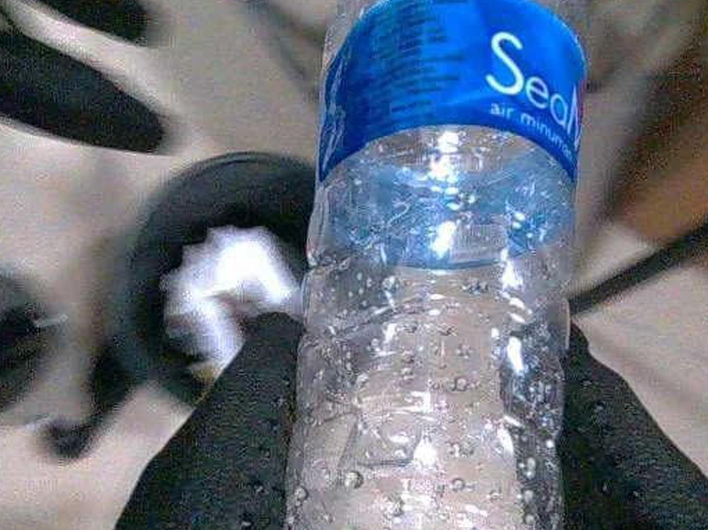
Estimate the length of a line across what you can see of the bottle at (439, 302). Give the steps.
Real size ≈ 3.9 cm
Opposite edges: (304, 296), (566, 309)
Size in the image = √((566 - 304)² + (309 - 296)²) = 262 px
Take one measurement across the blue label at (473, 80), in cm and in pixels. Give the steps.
Real size ≈ 4.3 cm
Opposite edges: (326, 82), (583, 80)
Size in the image = √((583 - 326)² + (82 - 80)²) = 257 px
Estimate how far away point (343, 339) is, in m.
0.077
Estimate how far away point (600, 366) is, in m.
0.079
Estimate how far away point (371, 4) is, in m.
0.091
